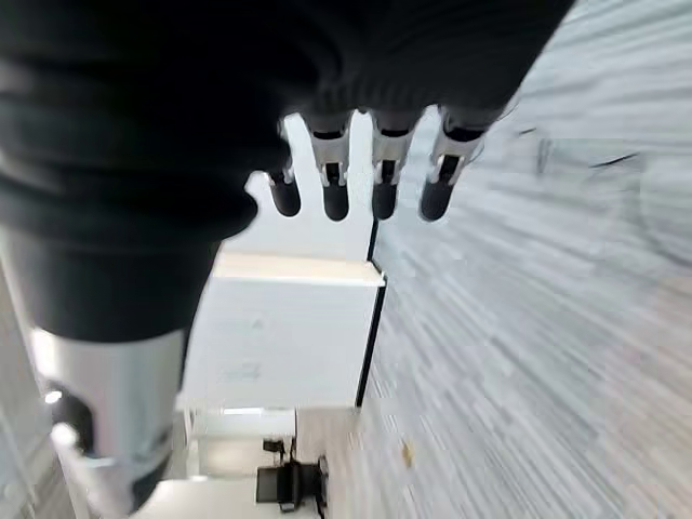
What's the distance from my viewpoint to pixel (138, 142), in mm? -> About 52 mm
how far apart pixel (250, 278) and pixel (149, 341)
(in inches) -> About 69.6 in
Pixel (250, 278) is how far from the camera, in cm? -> About 179.7 cm
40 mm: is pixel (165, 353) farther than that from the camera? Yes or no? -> Yes
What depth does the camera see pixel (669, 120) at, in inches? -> About 21.7 in
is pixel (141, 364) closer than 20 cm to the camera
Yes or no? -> Yes
